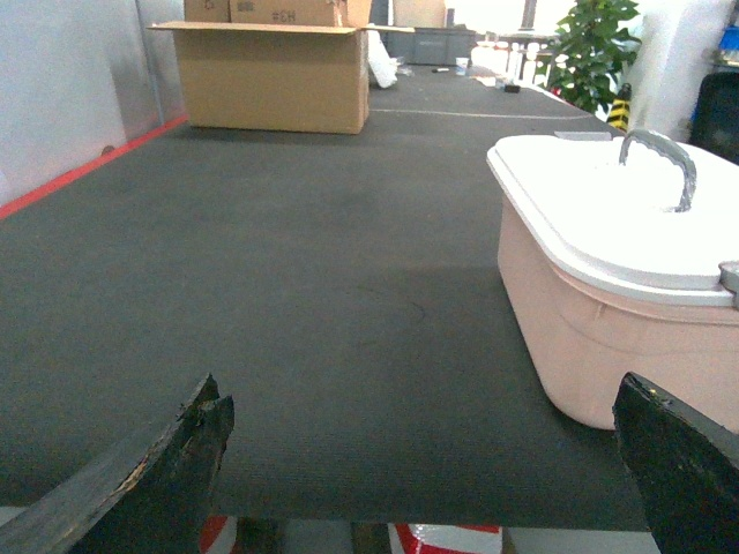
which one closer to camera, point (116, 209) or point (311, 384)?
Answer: point (311, 384)
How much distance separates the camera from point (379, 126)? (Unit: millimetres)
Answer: approximately 1308 mm
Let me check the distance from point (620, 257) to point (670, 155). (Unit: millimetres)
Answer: approximately 153 mm
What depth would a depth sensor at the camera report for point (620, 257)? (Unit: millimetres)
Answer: approximately 280 mm
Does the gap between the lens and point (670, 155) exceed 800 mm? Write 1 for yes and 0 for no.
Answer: 0
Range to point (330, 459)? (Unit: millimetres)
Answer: approximately 357 mm
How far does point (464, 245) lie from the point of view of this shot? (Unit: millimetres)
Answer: approximately 664 mm
